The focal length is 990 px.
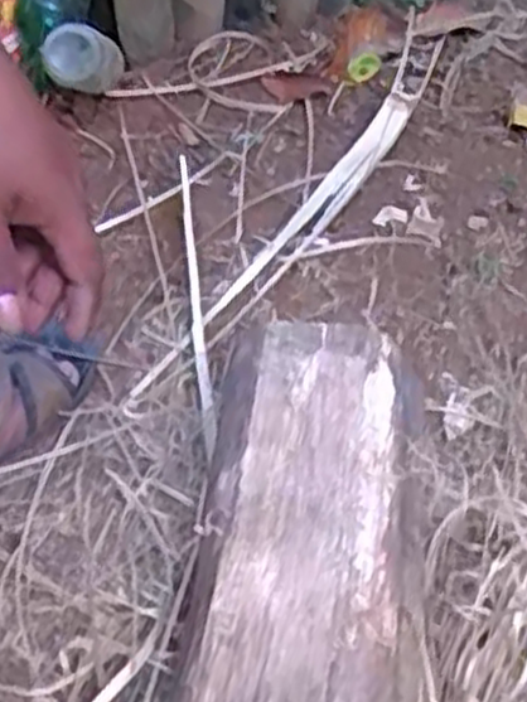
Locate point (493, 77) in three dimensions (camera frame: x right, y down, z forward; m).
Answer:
(0.253, -0.300, 1.067)

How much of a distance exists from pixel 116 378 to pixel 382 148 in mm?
361

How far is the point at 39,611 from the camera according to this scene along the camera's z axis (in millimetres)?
671

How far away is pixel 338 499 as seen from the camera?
0.561 meters

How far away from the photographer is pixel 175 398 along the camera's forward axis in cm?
76.7

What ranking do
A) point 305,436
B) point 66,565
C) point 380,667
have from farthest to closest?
point 66,565 → point 305,436 → point 380,667

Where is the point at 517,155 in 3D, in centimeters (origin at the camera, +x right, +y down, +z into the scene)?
(24.7, -18.9, 95.0)

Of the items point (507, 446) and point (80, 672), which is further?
point (507, 446)

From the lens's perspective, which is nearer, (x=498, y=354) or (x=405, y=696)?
(x=405, y=696)

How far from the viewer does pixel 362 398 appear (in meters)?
0.608

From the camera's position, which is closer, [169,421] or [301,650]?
[301,650]

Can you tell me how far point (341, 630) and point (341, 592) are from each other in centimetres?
1.9

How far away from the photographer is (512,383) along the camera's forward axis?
2.493ft

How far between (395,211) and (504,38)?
0.352 metres

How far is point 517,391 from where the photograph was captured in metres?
0.753

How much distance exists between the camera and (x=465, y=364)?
0.779m

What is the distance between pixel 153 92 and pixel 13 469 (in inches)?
17.98

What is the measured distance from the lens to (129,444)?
74.7cm

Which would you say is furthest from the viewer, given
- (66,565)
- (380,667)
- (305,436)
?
(66,565)

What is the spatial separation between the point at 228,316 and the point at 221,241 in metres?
0.102

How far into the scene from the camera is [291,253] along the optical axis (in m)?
0.860

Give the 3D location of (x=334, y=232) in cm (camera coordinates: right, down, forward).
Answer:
(6.4, -10.7, 89.0)

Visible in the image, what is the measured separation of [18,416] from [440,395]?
321 mm
